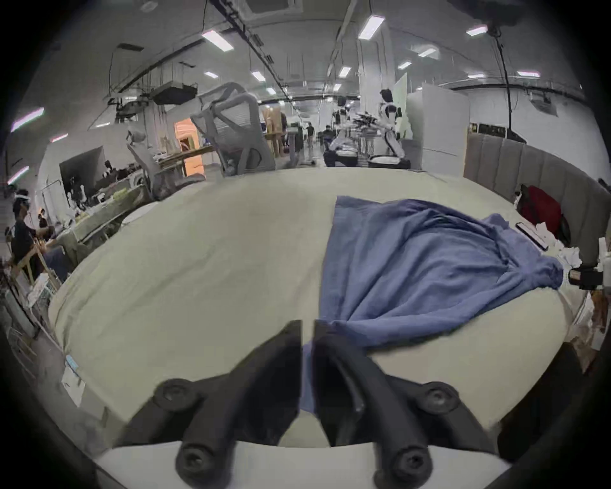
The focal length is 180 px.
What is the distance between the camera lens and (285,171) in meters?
0.97

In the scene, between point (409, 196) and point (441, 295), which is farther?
point (409, 196)

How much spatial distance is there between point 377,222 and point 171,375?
409 mm

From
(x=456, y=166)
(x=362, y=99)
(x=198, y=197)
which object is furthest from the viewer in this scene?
(x=362, y=99)

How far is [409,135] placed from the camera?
2673mm

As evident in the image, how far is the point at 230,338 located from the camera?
0.17 metres

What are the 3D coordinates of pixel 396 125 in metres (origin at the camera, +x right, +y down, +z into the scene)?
(1.447, -1.929, 2.282)

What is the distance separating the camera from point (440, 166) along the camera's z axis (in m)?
2.42

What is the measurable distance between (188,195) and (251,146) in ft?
1.54

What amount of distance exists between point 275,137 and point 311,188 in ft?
4.53

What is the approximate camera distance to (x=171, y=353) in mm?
149

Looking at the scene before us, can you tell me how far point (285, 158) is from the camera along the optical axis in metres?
1.29

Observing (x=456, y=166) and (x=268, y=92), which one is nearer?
(x=456, y=166)

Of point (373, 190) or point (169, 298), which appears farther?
point (373, 190)

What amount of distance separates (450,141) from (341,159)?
2.13 metres

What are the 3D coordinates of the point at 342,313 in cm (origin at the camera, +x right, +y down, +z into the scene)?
(4.1, 7.8, 19.4)

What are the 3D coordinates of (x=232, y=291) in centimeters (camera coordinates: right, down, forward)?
(-10.4, 6.5, 23.6)

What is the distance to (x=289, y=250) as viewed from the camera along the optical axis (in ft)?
1.02

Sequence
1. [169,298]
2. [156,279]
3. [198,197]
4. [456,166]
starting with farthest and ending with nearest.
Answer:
[456,166], [198,197], [156,279], [169,298]

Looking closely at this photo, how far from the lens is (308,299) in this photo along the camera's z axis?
0.22m

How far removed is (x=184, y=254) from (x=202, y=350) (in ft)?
0.77

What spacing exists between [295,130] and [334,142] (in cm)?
270.8

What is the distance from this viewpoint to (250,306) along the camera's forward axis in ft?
0.70
